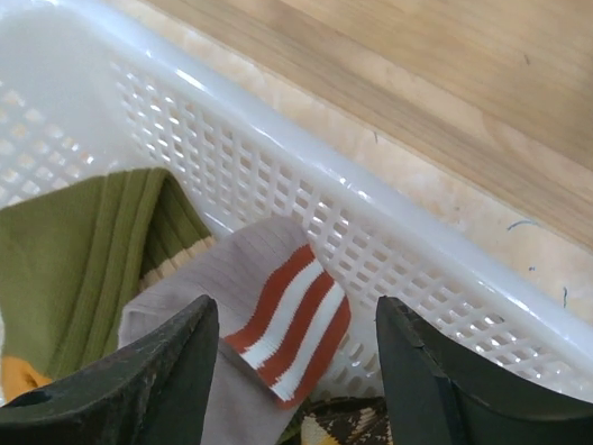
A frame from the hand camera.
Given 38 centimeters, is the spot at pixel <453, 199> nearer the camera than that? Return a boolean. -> True
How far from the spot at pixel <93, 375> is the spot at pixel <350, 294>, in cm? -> 18.3
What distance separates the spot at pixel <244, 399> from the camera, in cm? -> 22.3
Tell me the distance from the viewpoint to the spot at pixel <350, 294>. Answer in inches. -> 10.1
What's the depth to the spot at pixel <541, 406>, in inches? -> 2.6
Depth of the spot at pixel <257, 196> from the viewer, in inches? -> 9.3
